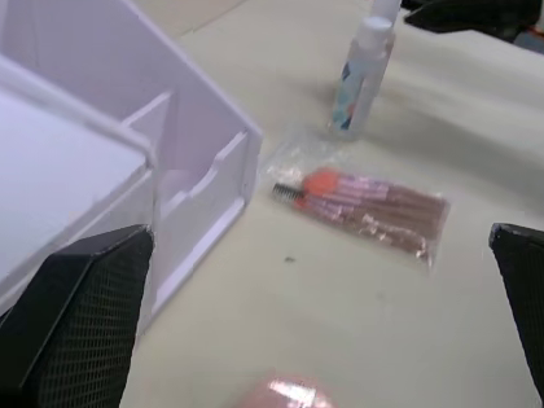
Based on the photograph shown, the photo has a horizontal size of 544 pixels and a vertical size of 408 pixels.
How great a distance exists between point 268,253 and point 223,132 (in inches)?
3.28

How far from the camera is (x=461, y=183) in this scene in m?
0.416

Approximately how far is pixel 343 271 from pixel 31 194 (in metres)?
0.208

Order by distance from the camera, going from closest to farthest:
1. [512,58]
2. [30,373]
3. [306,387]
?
1. [30,373]
2. [306,387]
3. [512,58]

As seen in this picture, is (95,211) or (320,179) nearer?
(95,211)

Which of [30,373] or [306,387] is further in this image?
[306,387]

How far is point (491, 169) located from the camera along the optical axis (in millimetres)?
440

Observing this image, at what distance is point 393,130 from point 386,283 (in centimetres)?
18.4

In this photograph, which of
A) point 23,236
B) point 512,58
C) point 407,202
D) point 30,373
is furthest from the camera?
point 512,58

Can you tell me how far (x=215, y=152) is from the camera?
1.072 feet

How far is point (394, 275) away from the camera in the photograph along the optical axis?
0.333m

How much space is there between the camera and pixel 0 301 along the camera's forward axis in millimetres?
147

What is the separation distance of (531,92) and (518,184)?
0.199 m

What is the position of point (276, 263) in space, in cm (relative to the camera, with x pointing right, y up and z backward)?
(0.3, -3.8, -32.9)

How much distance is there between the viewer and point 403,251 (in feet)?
1.145

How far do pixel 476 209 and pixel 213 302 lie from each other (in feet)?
0.725

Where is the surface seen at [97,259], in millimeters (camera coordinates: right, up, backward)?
(-25, -8, -75)

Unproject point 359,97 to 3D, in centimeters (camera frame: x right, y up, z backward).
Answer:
(7.2, 8.7, -41.5)

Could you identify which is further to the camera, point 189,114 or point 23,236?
point 189,114

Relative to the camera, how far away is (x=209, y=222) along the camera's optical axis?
304 millimetres

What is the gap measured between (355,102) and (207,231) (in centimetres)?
18.3

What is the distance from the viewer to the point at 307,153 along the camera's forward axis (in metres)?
0.414

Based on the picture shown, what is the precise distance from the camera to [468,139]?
47.1cm
